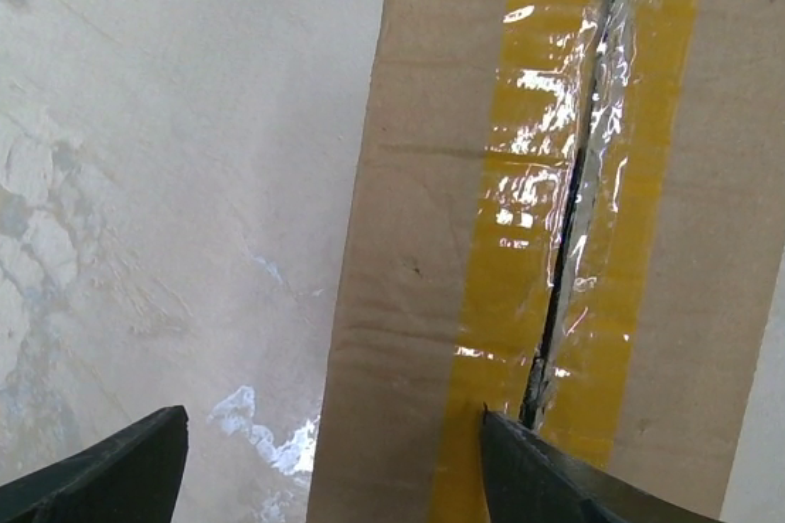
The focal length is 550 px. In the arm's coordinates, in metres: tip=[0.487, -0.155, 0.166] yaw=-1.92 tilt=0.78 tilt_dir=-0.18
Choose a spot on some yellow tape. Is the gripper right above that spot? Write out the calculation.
Yellow tape: at (549, 20)
Spot straight below the gripper: (337, 414)
Error right in the image ≈ 0.054 m
Error up in the image ≈ 0.105 m
Image right, in the arm's axes = (cos(yaw), sin(yaw)) = (cos(-1.92), sin(-1.92)) = (-0.342, -0.940)
Image up, in the arm's axes = (-sin(yaw), cos(yaw)) = (0.940, -0.342)
Move = error right · image right + error up · image up = 0.054 · (-0.342, -0.940) + 0.105 · (0.940, -0.342) = (0.080, -0.087) m
Goal = tip + move = (0.487, -0.155) + (0.080, -0.087) = (0.567, -0.242) m
Distance to move = √(0.080² + (-0.087)²) = 0.118 m
Lined up (within 0.02 m)? 0.118 ≥ 0.02, so no
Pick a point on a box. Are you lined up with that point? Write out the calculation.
Box: at (581, 162)
Spot straight below the gripper: (337, 414)
Error right in the image ≈ 0.063 m
Error up in the image ≈ 0.069 m
Image right, in the arm's axes = (cos(yaw), sin(yaw)) = (cos(-1.92), sin(-1.92)) = (-0.342, -0.940)
Image up, in the arm's axes = (-sin(yaw), cos(yaw)) = (0.940, -0.342)
Move = error right · image right + error up · image up = 0.063 · (-0.342, -0.940) + 0.069 · (0.940, -0.342) = (0.043, -0.083) m
Goal = tip + move = (0.487, -0.155) + (0.043, -0.083) = (0.530, -0.238) m
Distance to move = √(0.043² + (-0.083)²) = 0.093 m
Lined up (within 0.02 m)? 0.093 ≥ 0.02, so no
